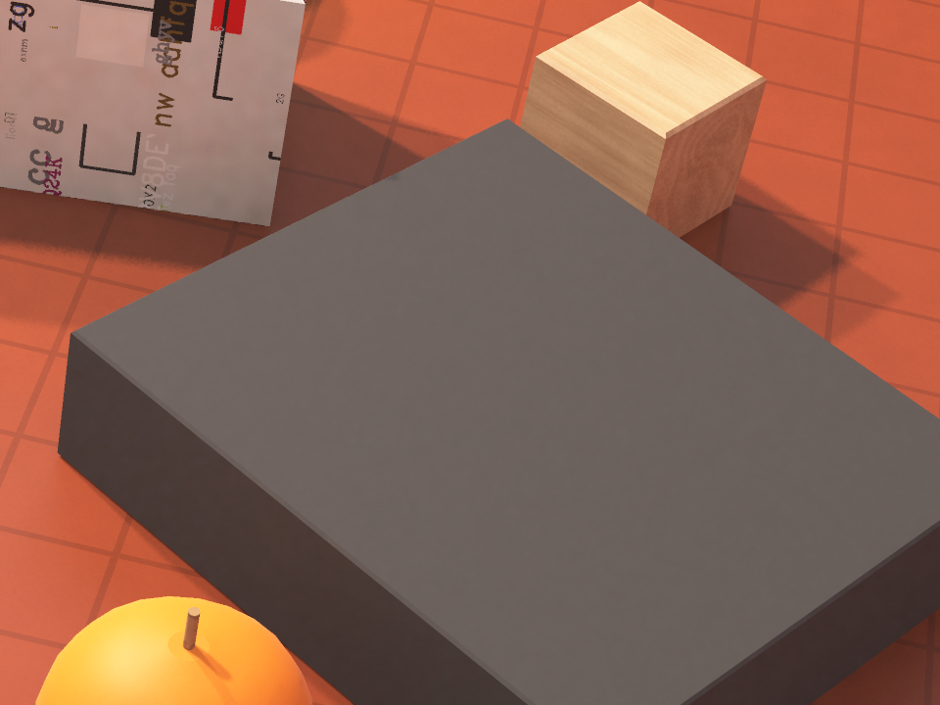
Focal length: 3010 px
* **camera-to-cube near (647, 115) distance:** 810 mm
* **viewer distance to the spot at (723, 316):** 759 mm
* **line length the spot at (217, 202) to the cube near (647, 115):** 118 mm
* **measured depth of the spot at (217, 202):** 815 mm
